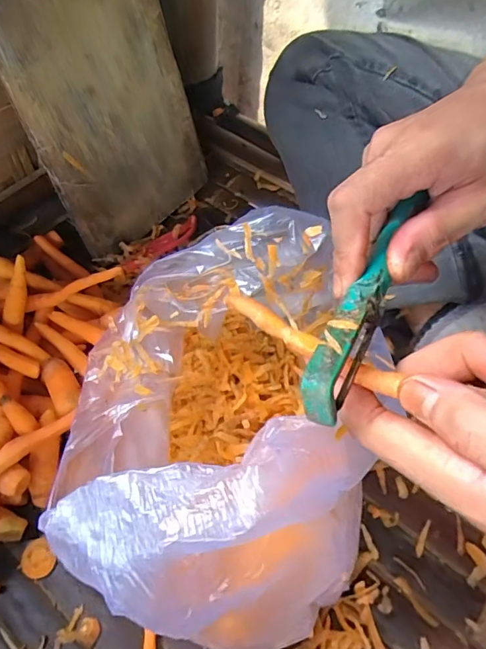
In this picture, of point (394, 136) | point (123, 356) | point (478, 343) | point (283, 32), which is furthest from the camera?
point (283, 32)

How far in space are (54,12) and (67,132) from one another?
3.28 inches

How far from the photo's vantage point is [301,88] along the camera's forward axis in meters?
0.402

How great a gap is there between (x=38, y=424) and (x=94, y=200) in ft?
0.619

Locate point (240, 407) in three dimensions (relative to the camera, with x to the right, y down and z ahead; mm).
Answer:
(-3, 53, 318)

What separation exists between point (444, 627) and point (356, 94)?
382 millimetres

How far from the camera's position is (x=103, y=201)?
1.290ft

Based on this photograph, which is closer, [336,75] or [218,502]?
[218,502]

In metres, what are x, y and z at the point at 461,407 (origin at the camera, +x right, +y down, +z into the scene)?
(0.071, 0.026, 0.163)

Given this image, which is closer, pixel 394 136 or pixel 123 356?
pixel 394 136

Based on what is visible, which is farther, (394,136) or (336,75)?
(336,75)

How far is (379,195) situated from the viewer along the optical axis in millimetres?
198

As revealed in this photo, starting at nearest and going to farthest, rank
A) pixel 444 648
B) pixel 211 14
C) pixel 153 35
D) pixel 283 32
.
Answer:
1. pixel 444 648
2. pixel 153 35
3. pixel 211 14
4. pixel 283 32

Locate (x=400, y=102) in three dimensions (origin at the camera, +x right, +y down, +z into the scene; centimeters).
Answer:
(12.8, -18.4, 37.6)

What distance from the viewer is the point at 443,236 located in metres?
0.213

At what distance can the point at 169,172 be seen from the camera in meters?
0.436

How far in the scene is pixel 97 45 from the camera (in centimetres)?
33.8

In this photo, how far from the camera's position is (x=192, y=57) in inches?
19.98

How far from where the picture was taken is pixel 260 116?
43.28 inches

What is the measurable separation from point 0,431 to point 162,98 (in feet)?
0.989

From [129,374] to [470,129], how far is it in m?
0.196

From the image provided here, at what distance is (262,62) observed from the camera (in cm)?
102.7

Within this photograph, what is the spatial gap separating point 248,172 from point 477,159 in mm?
330
